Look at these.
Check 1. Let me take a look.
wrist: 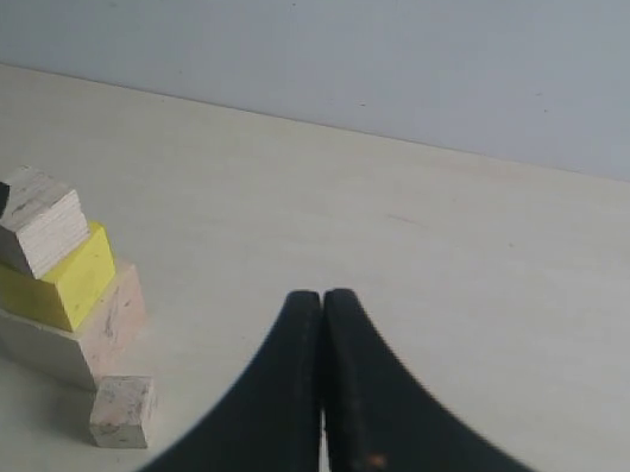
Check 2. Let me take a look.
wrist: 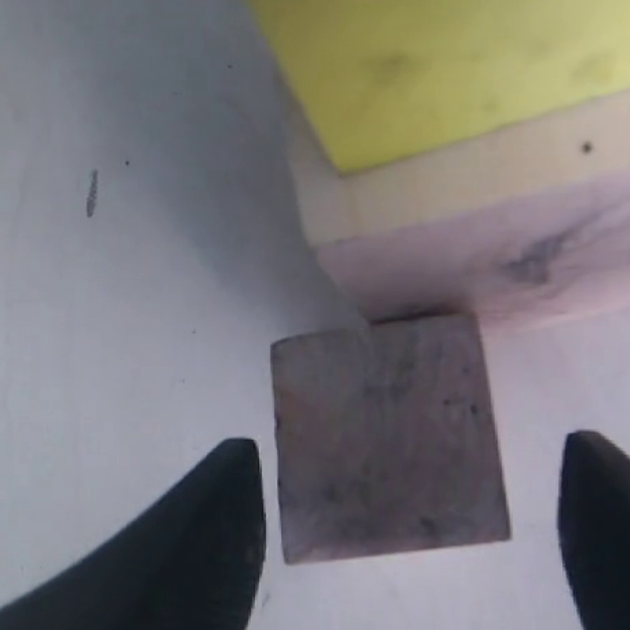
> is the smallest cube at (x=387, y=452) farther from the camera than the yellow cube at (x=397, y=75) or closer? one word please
Farther.
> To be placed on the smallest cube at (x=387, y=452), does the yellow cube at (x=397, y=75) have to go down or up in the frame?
Down.
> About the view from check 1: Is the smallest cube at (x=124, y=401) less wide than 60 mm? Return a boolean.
True
